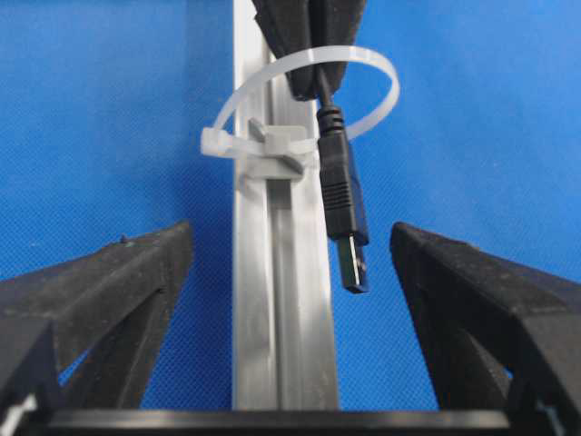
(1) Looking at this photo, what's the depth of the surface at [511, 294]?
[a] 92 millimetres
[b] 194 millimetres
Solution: a
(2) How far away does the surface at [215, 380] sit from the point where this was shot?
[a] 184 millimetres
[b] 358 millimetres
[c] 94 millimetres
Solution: a
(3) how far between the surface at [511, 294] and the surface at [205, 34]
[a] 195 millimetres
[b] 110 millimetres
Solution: a
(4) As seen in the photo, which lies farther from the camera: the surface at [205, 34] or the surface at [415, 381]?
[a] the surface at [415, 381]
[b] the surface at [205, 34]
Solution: b
